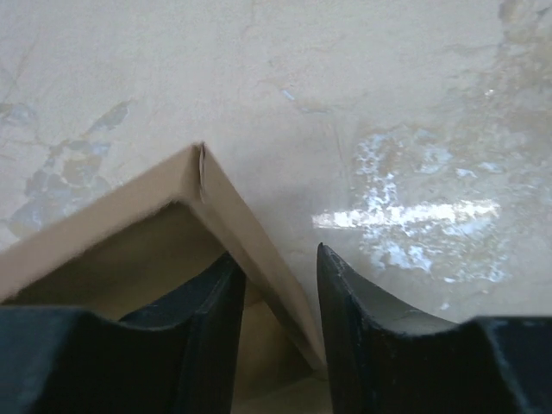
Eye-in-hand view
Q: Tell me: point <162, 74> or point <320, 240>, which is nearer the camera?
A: Point <320, 240>.
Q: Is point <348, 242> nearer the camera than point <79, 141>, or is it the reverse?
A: Point <348, 242>.
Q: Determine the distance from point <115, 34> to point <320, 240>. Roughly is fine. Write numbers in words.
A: Twenty centimetres.
